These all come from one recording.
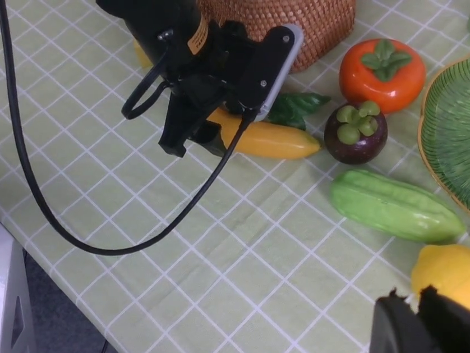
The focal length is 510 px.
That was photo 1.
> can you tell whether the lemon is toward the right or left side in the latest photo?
Right
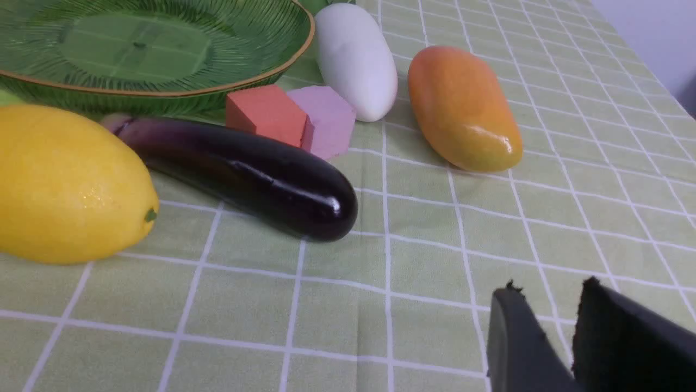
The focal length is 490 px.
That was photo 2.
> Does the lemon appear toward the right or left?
Left
